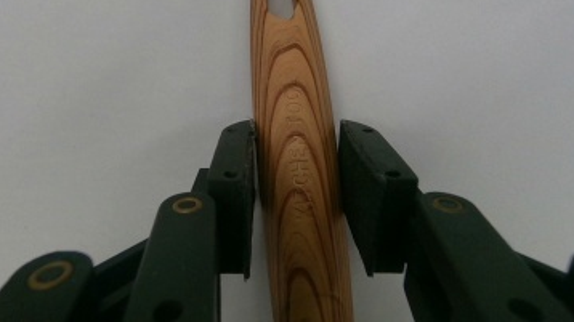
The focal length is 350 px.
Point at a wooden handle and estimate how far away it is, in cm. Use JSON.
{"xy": [299, 130], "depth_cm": 8.9}
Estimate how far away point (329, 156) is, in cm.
9.0
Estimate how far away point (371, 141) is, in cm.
8.3
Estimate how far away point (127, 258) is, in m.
0.07
